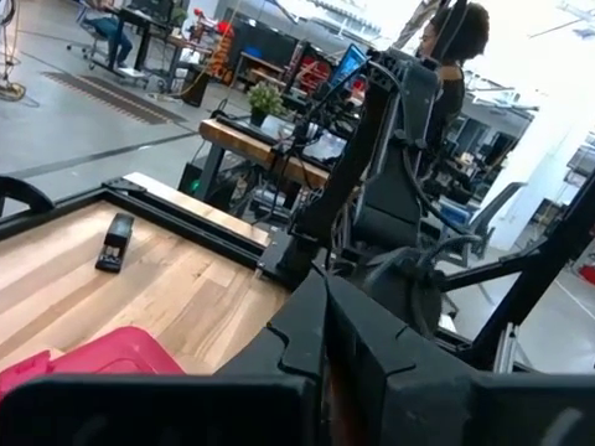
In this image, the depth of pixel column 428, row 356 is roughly 0.06 meters.
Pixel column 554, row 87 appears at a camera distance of 4.31 meters.
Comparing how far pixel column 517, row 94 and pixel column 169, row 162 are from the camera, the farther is pixel column 517, row 94.
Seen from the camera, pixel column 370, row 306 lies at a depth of 0.08 meters.
